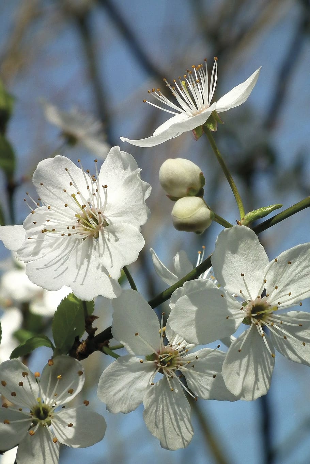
width of the five-petaled white flower at (165, 362) (m) = 0.023
